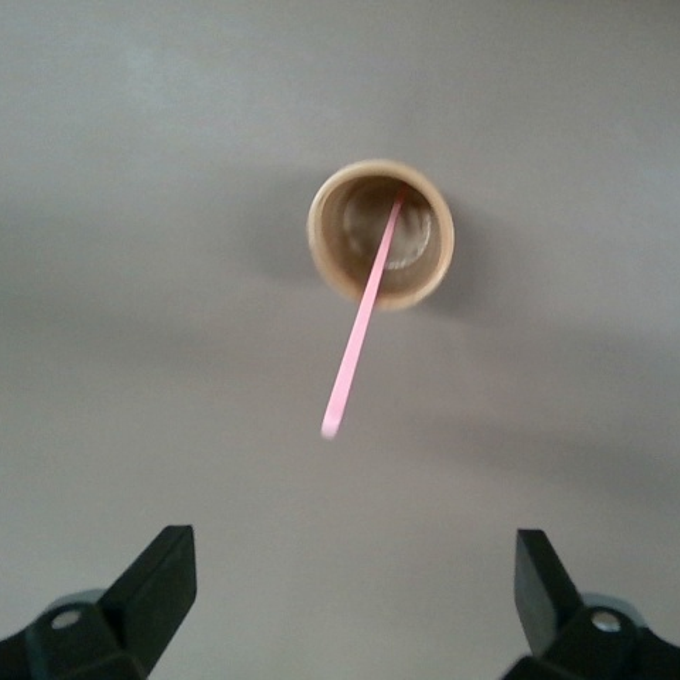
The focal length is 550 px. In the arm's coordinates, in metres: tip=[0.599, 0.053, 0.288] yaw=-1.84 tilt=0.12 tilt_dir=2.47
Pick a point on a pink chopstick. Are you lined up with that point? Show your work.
Pink chopstick: pixel (335, 417)
Going straight down, the gripper lands at: (397, 335)
Gap right in the picture ≈ -0.022 m
Gap up in the picture ≈ 0.004 m
Picture right, in the arm's axes = (cos(yaw), sin(yaw)) = (cos(-1.84), sin(-1.84)) = (-0.266, -0.964)
Picture up, in the arm's axes = (-sin(yaw), cos(yaw)) = (0.964, -0.266)
Move = gap right * picture right + gap up * picture up = -0.022 * (-0.266, -0.964) + 0.004 * (0.964, -0.266) = (0.010, 0.020) m
New position = tip + move = (0.599, 0.053) + (0.010, 0.020) = (0.609, 0.073) m
Distance to move = sqrt(0.010^2 + 0.020^2) = 0.022 m
Lined up (within 0.02 m)? 0.022 >= 0.02, so no
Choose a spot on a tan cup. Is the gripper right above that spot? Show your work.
Tan cup: pixel (414, 247)
Going straight down, the gripper lands at: (397, 335)
Gap right in the picture ≈ 0.015 m
Gap up in the picture ≈ 0.071 m
Picture right, in the arm's axes = (cos(yaw), sin(yaw)) = (cos(-1.84), sin(-1.84)) = (-0.266, -0.964)
Picture up, in the arm's axes = (-sin(yaw), cos(yaw)) = (0.964, -0.266)
Move = gap right * picture right + gap up * picture up = 0.015 * (-0.266, -0.964) + 0.071 * (0.964, -0.266) = (0.064, -0.033) m
New position = tip + move = (0.599, 0.053) + (0.064, -0.033) = (0.663, 0.020) m
Distance to move = sqrt(0.064^2 + (-0.033)^2) = 0.072 m
Lined up (within 0.02 m)? 0.072 >= 0.02, so no
